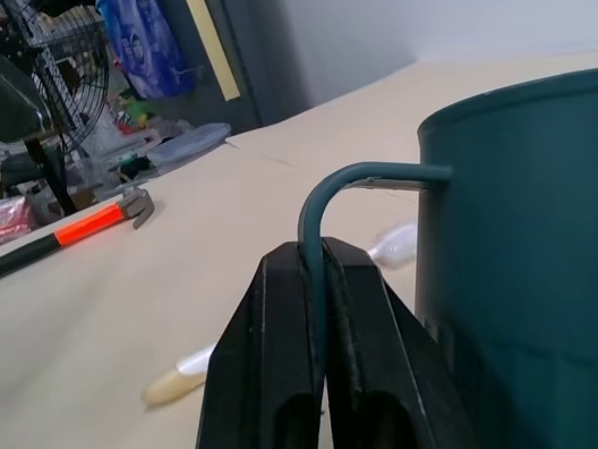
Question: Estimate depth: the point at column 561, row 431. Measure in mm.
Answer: Approx. 74 mm.

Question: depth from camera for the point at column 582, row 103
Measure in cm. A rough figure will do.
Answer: Approx. 7 cm.

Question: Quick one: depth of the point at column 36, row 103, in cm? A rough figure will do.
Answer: Approx. 16 cm.

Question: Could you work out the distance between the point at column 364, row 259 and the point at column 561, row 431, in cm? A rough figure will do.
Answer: Approx. 4 cm.

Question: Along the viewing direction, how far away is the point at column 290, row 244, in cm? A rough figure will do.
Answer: Approx. 9 cm.

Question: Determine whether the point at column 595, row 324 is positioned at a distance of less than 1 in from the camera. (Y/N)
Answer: N.

